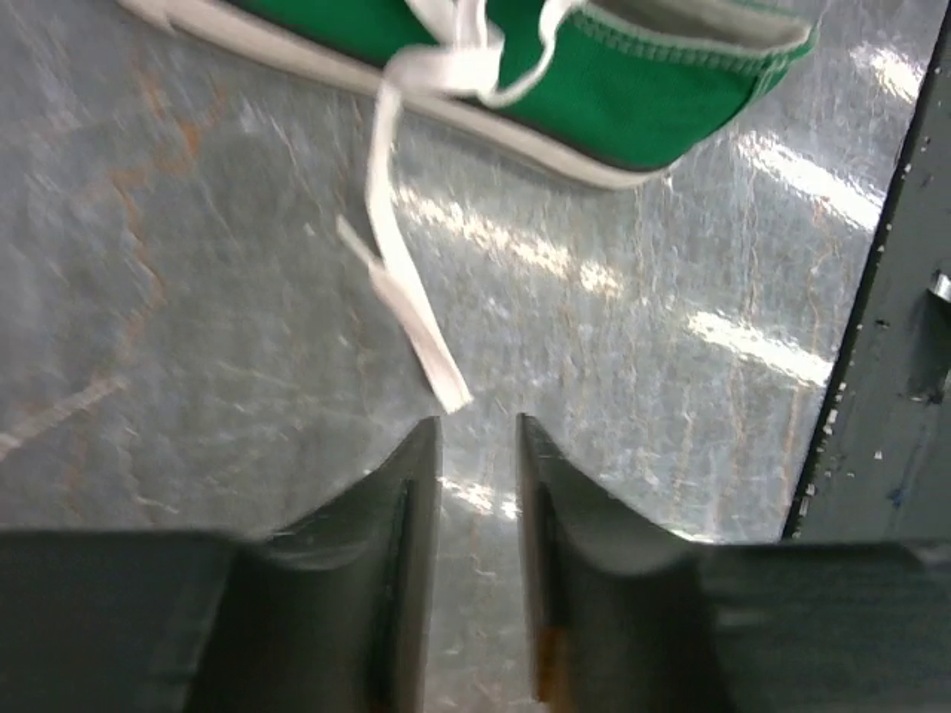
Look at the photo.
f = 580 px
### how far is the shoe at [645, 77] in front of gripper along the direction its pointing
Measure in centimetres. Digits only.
10.3

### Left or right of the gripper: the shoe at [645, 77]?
right

